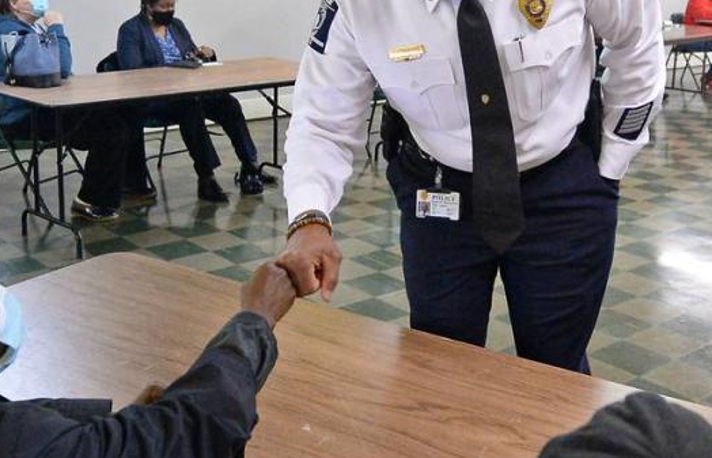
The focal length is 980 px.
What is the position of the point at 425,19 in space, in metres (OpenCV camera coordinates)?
(0.13, -0.38, 1.77)

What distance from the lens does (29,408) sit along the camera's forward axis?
1.07 meters

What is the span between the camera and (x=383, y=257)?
15.1 ft

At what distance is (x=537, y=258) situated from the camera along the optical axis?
1.83 meters

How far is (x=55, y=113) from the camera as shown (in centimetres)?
467

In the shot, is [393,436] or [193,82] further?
[193,82]

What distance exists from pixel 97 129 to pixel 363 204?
57.7 inches

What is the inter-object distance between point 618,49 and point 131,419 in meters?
1.25

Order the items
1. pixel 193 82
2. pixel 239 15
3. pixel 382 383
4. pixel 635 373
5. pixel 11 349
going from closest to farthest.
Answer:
pixel 11 349
pixel 382 383
pixel 635 373
pixel 193 82
pixel 239 15

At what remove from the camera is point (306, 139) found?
6.23ft

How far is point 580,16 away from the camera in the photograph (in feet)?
5.92

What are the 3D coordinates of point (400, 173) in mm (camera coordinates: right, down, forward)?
(88, -110, 1937)

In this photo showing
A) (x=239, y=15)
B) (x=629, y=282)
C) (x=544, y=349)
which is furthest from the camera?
(x=239, y=15)

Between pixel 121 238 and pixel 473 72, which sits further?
pixel 121 238

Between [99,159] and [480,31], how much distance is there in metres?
3.72

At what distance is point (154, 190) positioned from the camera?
225 inches

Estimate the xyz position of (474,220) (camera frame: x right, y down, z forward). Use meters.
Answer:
(0.22, -0.01, 1.81)

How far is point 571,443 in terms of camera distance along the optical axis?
69cm

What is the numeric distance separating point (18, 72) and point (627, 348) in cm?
318

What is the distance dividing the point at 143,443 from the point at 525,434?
1.83 feet

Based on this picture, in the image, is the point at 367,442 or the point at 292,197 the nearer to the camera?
the point at 367,442

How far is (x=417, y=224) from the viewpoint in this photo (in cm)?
188

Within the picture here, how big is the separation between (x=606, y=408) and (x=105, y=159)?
4655 mm
